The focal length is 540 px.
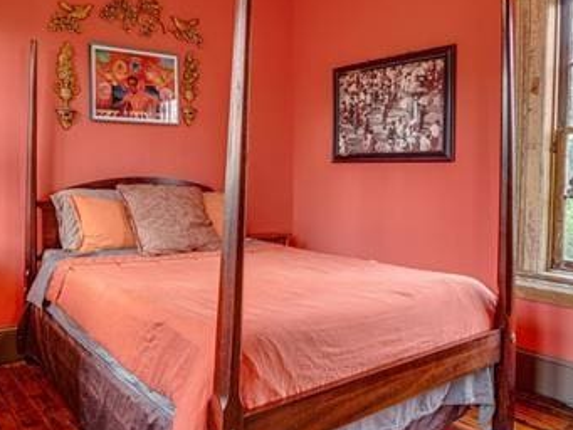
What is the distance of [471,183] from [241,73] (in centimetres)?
225

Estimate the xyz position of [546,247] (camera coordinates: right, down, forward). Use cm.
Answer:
(138, 16, 309)

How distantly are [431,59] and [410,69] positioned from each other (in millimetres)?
158

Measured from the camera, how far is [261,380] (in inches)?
66.5

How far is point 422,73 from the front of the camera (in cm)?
352

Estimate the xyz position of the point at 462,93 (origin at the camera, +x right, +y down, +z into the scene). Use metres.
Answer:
(1.06, -0.75, 3.35)

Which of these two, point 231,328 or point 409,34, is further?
point 409,34

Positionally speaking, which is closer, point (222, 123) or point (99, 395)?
point (99, 395)

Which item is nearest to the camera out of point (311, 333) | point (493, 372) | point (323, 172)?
point (311, 333)

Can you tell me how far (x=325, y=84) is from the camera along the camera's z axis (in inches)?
165

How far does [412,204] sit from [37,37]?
262cm

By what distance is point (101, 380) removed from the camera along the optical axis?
83.5 inches

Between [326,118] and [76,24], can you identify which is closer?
[76,24]

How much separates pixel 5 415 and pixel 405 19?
3.28 m

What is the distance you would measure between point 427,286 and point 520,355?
3.77ft

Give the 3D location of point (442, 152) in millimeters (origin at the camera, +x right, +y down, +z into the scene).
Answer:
(960, -403, 3465)

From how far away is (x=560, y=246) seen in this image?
121 inches

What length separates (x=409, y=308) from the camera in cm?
219

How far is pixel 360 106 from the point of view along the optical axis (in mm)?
3912

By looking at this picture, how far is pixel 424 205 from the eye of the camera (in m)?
3.60

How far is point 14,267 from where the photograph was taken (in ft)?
10.3

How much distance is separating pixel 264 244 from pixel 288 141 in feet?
4.09

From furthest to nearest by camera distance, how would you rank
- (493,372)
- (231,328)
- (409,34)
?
(409,34) > (493,372) > (231,328)
